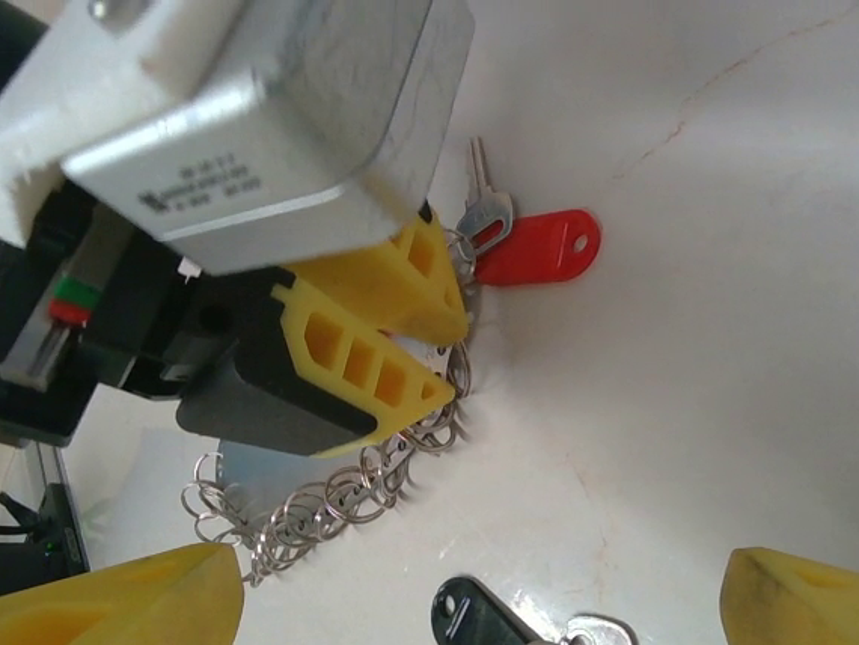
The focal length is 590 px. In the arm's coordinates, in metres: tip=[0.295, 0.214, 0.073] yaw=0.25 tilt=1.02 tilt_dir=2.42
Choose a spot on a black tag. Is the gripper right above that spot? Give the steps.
Black tag: at (481, 636)
Spot straight below the gripper: (660, 568)
Error right in the image ~ -0.053 m
Error up in the image ~ -0.019 m
Image right, in the arm's axes = (cos(yaw), sin(yaw)) = (cos(0.25), sin(0.25)) = (0.969, 0.247)
Image up, in the arm's axes = (-sin(yaw), cos(yaw)) = (-0.247, 0.969)
Move = error right * image right + error up * image up = -0.053 * (0.969, 0.247) + (-0.019) * (-0.247, 0.969) = (-0.047, -0.032) m
Goal = tip + move = (0.295, 0.214) + (-0.047, -0.032) = (0.248, 0.182) m
Length of the move = sqrt((-0.047)**2 + (-0.032)**2) = 0.057 m
Lined up (within 0.02 m)? 0.057 >= 0.02, so no
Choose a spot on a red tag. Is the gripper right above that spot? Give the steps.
Red tag: at (552, 247)
Spot straight below the gripper: (660, 568)
Error right in the image ~ -0.024 m
Error up in the image ~ 0.092 m
Image right, in the arm's axes = (cos(yaw), sin(yaw)) = (cos(0.25), sin(0.25)) = (0.969, 0.247)
Image up, in the arm's axes = (-sin(yaw), cos(yaw)) = (-0.247, 0.969)
Move = error right * image right + error up * image up = -0.024 * (0.969, 0.247) + 0.092 * (-0.247, 0.969) = (-0.046, 0.083) m
Goal = tip + move = (0.295, 0.214) + (-0.046, 0.083) = (0.249, 0.297) m
Length of the move = sqrt((-0.046)**2 + 0.083**2) = 0.095 m
Lined up (within 0.02 m)? 0.095 >= 0.02, so no
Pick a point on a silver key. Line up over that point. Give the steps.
Silver key: at (487, 204)
Spot straight below the gripper: (660, 568)
Error right in the image ~ -0.050 m
Error up in the image ~ 0.118 m
Image right, in the arm's axes = (cos(yaw), sin(yaw)) = (cos(0.25), sin(0.25)) = (0.969, 0.247)
Image up, in the arm's axes = (-sin(yaw), cos(yaw)) = (-0.247, 0.969)
Move = error right * image right + error up * image up = -0.050 * (0.969, 0.247) + 0.118 * (-0.247, 0.969) = (-0.078, 0.102) m
Goal = tip + move = (0.295, 0.214) + (-0.078, 0.102) = (0.217, 0.316) m
Length of the move = sqrt((-0.078)**2 + 0.102**2) = 0.128 m
Lined up before moving (within 0.02 m)? 0.128 >= 0.02, so no
